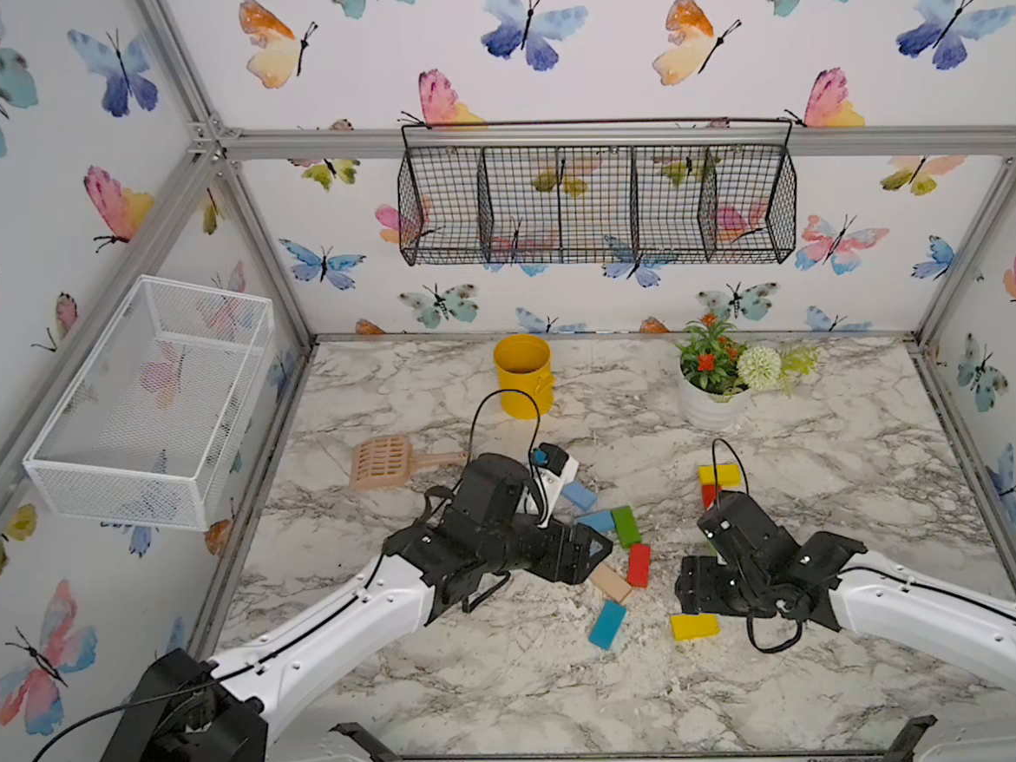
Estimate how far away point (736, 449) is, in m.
1.08
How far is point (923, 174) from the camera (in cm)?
102.7
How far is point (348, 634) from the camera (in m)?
0.51
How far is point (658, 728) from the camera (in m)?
0.81
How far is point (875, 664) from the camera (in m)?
0.86
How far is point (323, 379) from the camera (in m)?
1.17
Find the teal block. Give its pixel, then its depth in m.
(606, 626), 0.890 m
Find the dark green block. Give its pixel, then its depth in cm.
(627, 534), 97.6 cm
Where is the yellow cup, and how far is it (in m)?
(526, 369), 1.057 m
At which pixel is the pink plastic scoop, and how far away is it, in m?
(379, 462), 1.037 m
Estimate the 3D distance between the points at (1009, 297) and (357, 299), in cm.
110.8
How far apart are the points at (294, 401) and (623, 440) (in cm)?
60.8
